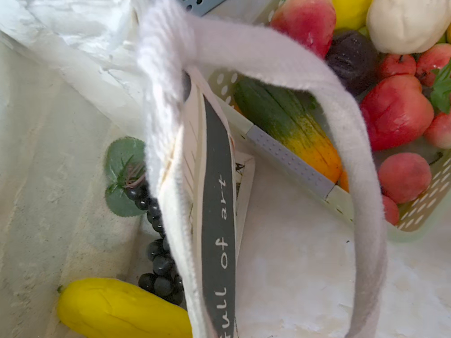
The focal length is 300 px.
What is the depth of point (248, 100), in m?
0.280
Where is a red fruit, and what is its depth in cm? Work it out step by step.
Position in the image: (396, 107)
Edge pixels: (388, 78), (406, 143)
Span in pixels = √((406 - 388)² + (143 - 78)²) = 67 px
True span ≈ 5.6 cm
Distance from the camera = focal length · true span / span in pixels = 300 · 5.6 / 67 = 25.1 cm
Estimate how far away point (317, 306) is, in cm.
28.7
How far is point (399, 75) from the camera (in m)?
0.268
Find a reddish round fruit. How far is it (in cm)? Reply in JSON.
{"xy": [405, 170], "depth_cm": 25.7}
